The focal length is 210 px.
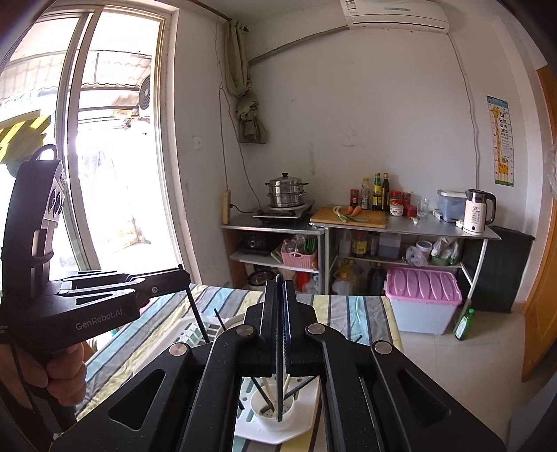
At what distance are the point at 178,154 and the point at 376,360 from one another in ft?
4.387

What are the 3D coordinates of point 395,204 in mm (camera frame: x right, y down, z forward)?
(795, -193, 1278)

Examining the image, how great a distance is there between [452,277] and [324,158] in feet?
4.278

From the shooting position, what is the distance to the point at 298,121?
4.912 feet

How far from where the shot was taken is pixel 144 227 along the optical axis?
296.5cm

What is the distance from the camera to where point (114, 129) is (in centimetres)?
213.7

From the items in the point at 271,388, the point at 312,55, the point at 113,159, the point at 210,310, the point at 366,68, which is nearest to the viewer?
the point at 271,388

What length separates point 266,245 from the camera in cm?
154.7

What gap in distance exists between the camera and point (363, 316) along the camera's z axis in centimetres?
50.0

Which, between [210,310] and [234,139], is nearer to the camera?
[210,310]

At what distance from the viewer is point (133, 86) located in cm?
185.8

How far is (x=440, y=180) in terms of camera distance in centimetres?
115.6

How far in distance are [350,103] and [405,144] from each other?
19.44 inches

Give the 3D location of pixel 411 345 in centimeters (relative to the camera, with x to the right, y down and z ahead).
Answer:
(85.7, 71.9, 102.9)

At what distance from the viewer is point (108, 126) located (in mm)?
2020

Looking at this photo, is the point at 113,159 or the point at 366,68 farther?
the point at 113,159

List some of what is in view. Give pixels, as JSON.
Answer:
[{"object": "utensil cup", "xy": [273, 412]}]

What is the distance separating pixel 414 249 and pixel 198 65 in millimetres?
1961
